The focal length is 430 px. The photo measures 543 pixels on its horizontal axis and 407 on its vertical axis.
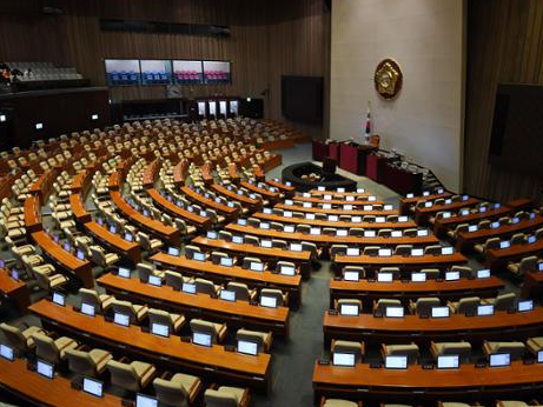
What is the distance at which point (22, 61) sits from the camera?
2618cm

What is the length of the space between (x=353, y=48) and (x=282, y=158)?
23.3ft

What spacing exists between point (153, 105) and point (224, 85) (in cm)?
539

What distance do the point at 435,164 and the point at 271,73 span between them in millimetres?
17995

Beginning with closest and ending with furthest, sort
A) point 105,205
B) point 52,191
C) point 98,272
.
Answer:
point 98,272, point 105,205, point 52,191

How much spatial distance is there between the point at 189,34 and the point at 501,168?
78.5ft

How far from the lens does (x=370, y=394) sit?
19.8ft

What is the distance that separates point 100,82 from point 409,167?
2089cm

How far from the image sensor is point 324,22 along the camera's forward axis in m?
26.6

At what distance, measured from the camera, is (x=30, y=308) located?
8219mm

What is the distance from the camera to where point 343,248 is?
10.7 meters

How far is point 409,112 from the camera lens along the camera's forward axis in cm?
1961

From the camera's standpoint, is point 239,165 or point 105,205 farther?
point 239,165

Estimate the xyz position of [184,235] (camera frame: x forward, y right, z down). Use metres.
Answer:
(12.85, -2.49, 0.94)

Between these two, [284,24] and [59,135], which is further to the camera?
[284,24]

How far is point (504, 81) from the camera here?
15.0 meters

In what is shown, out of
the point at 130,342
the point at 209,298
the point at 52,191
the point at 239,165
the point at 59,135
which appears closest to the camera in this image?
the point at 130,342

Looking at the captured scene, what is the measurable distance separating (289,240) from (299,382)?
487cm

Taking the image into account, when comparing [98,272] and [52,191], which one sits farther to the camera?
[52,191]

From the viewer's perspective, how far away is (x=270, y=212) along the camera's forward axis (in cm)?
1513

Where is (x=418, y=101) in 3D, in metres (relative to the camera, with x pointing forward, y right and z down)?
(18.90, 6.60, -4.57)

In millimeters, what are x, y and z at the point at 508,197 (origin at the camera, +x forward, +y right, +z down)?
(15657, 8954, -245)

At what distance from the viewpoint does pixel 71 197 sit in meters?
14.8
